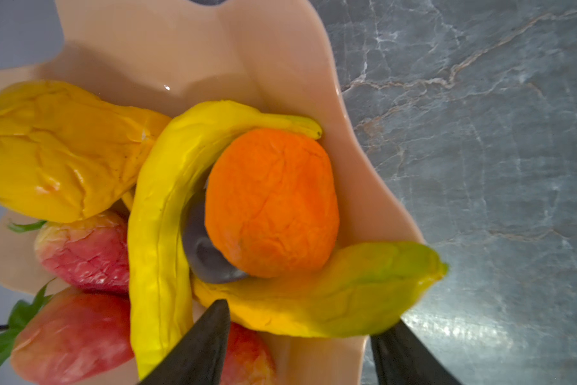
How far apart are the jaw tips and the long yellow curved banana at 169,310? A rough figure will do.
7 centimeters
